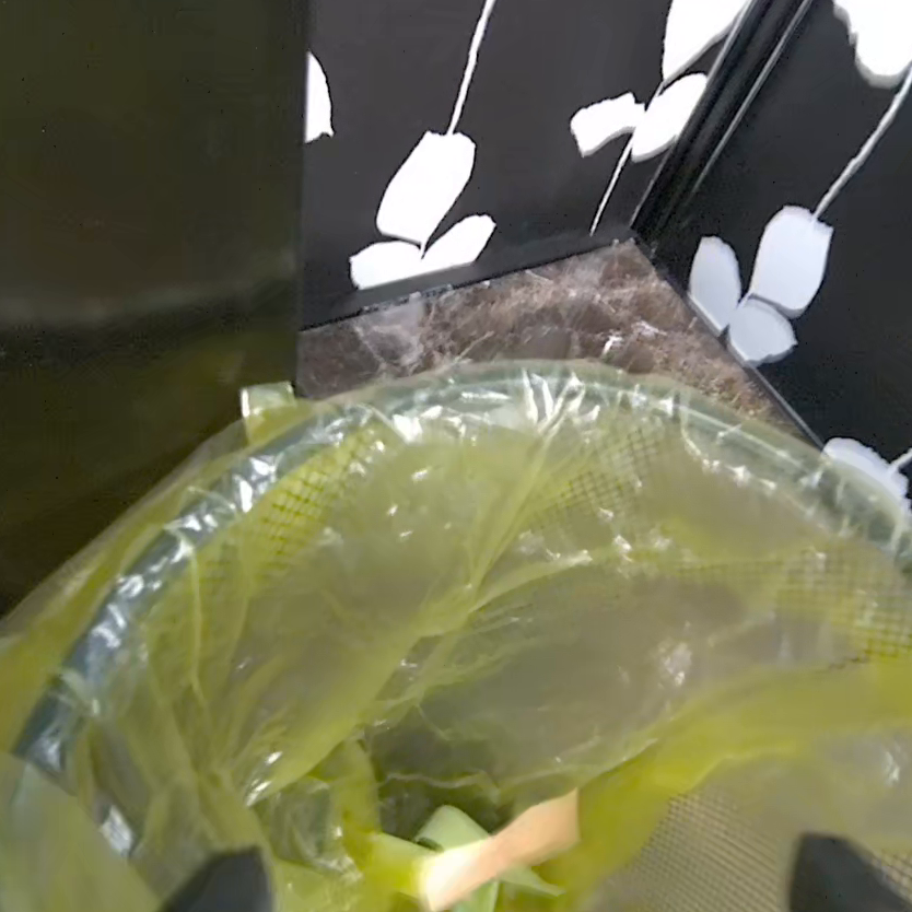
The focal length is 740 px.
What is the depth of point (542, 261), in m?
0.664
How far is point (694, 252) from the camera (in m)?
0.752
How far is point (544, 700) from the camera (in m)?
0.283
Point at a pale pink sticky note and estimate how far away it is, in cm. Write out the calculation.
Location: (542, 833)
Edges: (421, 892), (577, 814)
Apparent size = sqrt((577 - 421)^2 + (892 - 814)^2) = 174 px
Physical size: about 7.2 cm
Depth = focal length * physical size / apparent size = 740 * 7.2 / 174 = 30.6 cm
